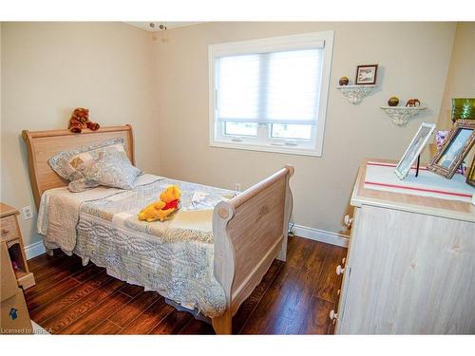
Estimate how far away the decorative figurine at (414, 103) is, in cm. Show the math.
Endpoints: (405, 103), (421, 103)
True size ≈ 12.8 cm
Size in pixels = 421 - 405 = 16 px
Focal length ≈ 240 px
Depth = focal length × true size / size in pixels = 240 × 12.8 / 16 = 192.0 cm
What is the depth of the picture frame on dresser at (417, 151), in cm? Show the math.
Endpoints: (430, 123), (398, 178)
True size ≈ 31.5 cm
Size in pixels = √((430 - 398)² + (178 - 123)²) = 64 px
Depth = focal length × true size / size in pixels = 240 × 31.5 / 64 = 118.1 cm
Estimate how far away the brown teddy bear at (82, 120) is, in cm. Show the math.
Endpoints: (68, 125), (100, 125)
True size ≈ 32.5 cm
Size in pixels = 100 - 68 = 32 px
Depth = focal length × true size / size in pixels = 240 × 32.5 / 32 = 243.8 cm
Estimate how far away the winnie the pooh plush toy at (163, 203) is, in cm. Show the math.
Endpoints: (141, 220), (178, 187)
True size ≈ 36.4 cm
Size in pixels = √((178 - 141)² + (220 - 187)²) = 50 px
Depth = focal length × true size / size in pixels = 240 × 36.4 / 50 = 174.7 cm
